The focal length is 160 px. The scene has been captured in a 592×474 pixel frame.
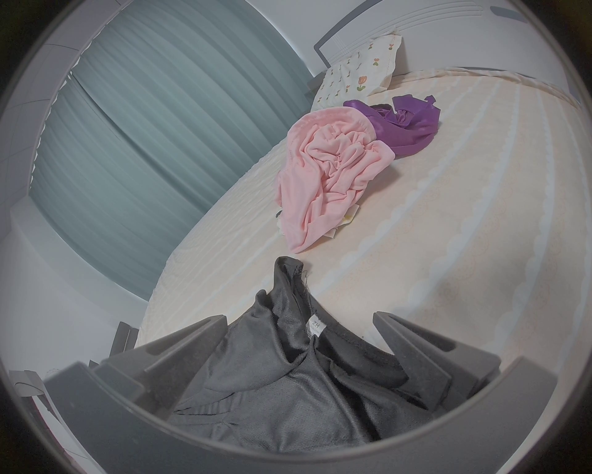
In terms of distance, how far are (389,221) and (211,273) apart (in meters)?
0.420

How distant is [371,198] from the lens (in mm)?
212

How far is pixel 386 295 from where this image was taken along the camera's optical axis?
0.131 meters

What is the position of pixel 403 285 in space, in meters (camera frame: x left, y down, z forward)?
(-0.097, 0.044, 0.126)

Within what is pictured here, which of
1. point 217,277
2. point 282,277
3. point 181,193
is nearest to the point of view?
point 282,277

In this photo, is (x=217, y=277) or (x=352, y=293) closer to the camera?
(x=352, y=293)

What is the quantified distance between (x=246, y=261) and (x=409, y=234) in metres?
0.280

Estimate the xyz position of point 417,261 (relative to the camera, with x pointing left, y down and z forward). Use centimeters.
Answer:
(-11.5, 2.3, 12.9)

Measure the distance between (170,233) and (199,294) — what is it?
1.495m

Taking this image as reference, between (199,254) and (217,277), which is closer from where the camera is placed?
(217,277)

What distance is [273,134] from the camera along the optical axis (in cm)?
126.2

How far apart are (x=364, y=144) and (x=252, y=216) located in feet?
1.088

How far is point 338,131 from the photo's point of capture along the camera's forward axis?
8.02 inches

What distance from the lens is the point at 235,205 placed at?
2.164 feet

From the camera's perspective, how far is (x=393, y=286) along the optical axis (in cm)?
13.1

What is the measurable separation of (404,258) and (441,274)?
3.8cm

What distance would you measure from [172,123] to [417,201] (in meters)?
1.658

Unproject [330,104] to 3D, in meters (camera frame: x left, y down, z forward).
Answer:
(-0.190, -0.730, 0.715)

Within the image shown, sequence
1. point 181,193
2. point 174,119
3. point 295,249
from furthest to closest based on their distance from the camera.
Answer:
point 181,193 → point 174,119 → point 295,249

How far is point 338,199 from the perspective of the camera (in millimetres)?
208

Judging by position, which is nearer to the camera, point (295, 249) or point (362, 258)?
point (362, 258)

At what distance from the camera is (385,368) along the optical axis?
9.1 cm

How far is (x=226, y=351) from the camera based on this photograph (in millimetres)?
178
